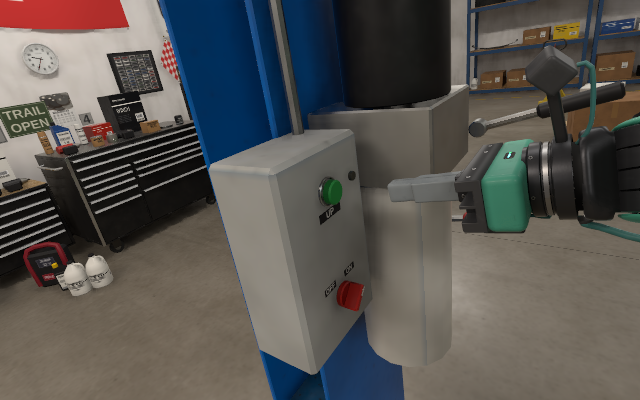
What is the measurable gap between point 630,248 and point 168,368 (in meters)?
3.057

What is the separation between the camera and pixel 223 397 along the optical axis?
5.722ft

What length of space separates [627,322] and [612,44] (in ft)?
28.560

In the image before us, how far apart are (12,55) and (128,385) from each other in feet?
11.694

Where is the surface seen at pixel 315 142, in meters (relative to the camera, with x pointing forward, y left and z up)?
(0.442, 0.006, 0.073)

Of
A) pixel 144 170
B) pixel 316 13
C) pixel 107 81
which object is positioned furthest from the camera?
pixel 107 81

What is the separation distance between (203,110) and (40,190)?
11.461 ft

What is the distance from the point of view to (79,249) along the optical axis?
367.9 cm

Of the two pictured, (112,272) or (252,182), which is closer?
(252,182)

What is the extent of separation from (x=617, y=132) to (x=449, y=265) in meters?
0.409

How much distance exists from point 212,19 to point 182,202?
3604mm

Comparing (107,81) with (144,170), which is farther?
(107,81)

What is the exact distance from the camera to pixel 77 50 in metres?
3.916

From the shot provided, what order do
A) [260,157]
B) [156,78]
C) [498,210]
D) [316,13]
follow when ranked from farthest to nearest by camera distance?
[156,78] > [316,13] > [260,157] > [498,210]

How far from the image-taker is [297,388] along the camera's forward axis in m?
0.928

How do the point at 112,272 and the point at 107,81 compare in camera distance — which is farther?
the point at 107,81

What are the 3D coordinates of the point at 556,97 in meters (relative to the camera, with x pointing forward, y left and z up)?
(0.252, -0.172, 0.075)

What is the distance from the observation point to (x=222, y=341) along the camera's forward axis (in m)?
2.108

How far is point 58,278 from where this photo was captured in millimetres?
2882

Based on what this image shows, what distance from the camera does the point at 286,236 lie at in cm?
39.0

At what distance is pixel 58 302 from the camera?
2.784 m

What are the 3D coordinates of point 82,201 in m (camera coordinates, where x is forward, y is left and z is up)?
(3.128, 2.148, -0.014)

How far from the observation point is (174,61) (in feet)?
15.859
